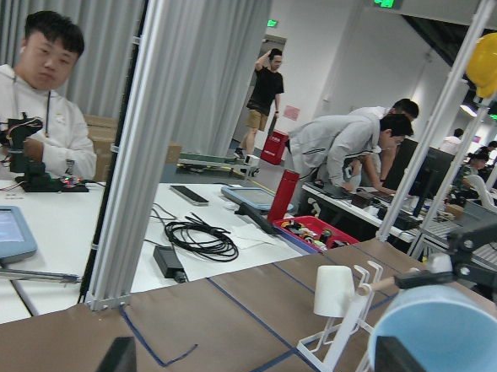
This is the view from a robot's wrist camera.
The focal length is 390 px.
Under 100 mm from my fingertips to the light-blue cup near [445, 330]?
no
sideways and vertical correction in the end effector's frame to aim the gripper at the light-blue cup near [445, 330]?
right by 177 mm; down by 73 mm
